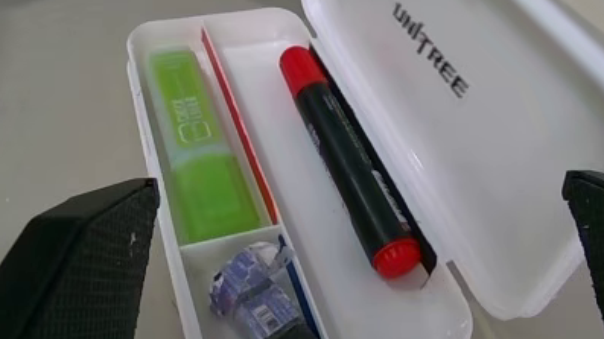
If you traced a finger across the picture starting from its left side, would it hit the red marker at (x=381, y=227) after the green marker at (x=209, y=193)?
Yes.
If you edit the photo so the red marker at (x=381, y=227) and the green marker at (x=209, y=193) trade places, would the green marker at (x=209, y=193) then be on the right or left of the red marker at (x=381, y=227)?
Right.
